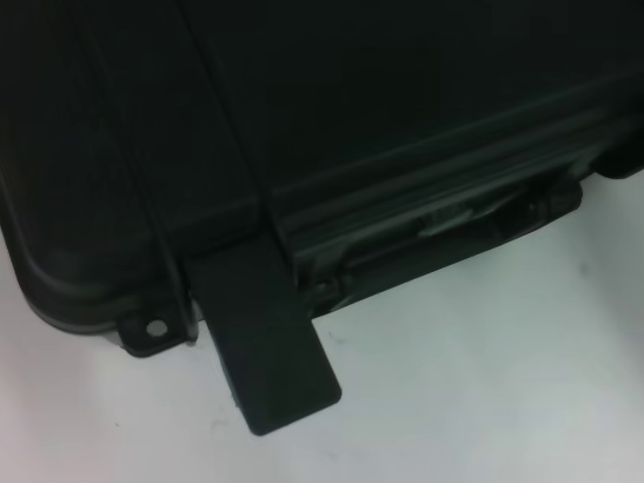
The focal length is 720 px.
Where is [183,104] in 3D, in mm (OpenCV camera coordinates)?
(-38, -37, 198)

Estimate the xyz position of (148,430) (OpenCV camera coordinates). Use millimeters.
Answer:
(-68, 75, 289)

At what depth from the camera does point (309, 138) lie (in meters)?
0.20

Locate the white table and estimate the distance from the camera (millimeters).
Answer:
(518, 403), 310 millimeters

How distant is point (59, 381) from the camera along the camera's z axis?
289 mm

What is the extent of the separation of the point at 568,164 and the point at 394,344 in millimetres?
112

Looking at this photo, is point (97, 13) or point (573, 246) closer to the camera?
point (97, 13)

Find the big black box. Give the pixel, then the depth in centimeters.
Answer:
(353, 97), 20.5 centimeters

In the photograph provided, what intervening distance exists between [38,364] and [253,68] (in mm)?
159

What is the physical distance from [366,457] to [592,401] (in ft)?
0.34

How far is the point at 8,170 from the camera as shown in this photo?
0.19m

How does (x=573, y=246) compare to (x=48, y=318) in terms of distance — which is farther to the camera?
(x=573, y=246)

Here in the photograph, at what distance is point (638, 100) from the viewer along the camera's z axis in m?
0.22

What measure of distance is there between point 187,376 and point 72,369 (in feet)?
0.15

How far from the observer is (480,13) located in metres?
0.22

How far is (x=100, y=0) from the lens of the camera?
0.21 meters

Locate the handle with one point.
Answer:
[471,220]

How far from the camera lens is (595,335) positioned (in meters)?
0.32

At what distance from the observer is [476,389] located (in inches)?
12.21
